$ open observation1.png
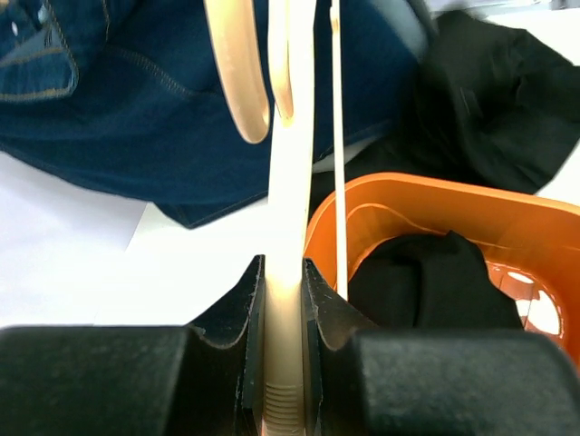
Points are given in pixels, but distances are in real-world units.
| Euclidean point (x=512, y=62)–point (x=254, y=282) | 20.9 inches |
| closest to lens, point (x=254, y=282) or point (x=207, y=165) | Point (x=254, y=282) |
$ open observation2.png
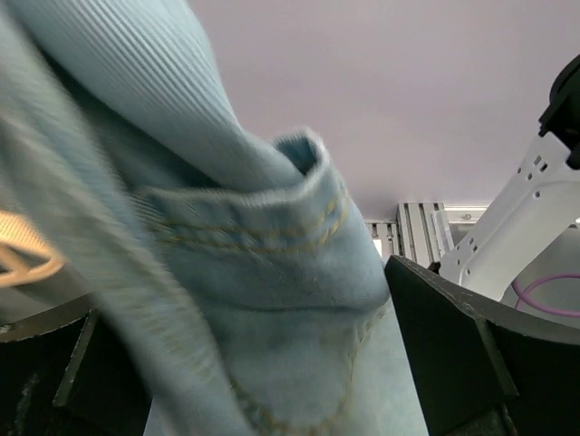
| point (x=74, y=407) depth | 3.0 inches |
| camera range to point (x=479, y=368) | 3.2 inches |
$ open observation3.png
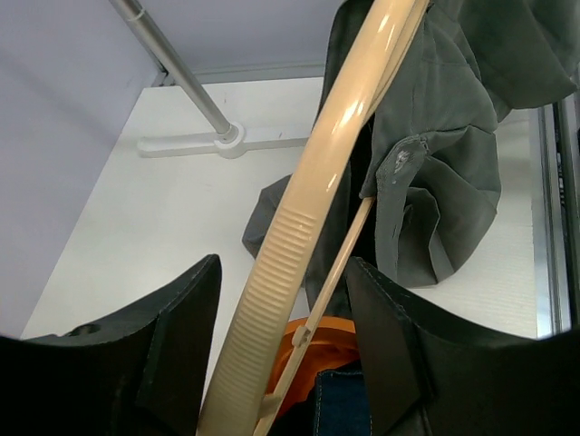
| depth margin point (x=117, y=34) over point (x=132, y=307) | 23.1 inches |
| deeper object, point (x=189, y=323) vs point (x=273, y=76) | Point (x=273, y=76) |
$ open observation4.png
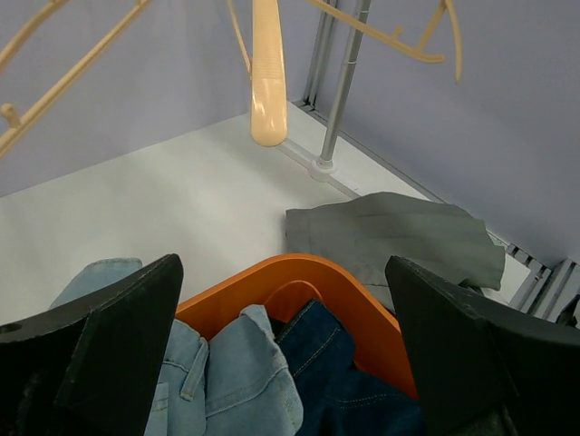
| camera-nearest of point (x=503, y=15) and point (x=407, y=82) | Point (x=503, y=15) |
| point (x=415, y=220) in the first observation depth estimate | 16.2 inches |
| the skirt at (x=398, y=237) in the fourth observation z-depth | 24.1 inches |
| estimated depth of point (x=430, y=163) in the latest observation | 33.1 inches |
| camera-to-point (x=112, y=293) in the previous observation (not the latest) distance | 21.1 inches |
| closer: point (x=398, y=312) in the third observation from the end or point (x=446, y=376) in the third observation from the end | Point (x=446, y=376) in the third observation from the end |
